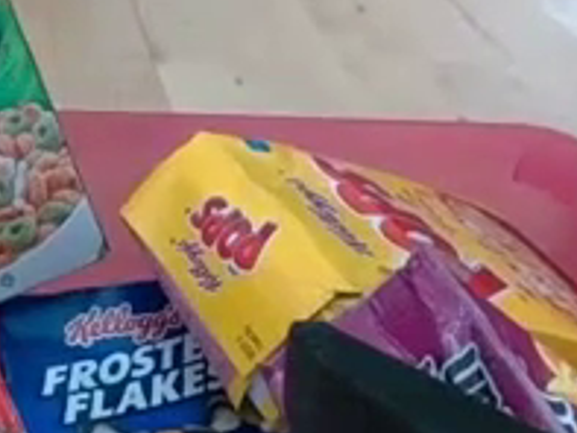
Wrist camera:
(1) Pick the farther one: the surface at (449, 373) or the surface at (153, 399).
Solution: The surface at (153, 399).
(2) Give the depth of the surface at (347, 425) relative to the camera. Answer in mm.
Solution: 93 millimeters.
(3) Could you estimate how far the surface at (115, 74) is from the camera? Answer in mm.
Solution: 433 millimeters.
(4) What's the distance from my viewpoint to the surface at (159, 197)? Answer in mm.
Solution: 239 millimeters.
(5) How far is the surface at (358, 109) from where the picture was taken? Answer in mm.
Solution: 450 millimeters.
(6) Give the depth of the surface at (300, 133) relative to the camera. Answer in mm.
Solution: 294 millimeters.
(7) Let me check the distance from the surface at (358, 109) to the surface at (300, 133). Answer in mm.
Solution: 160 millimeters.
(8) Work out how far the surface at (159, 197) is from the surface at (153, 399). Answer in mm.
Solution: 50 millimeters.
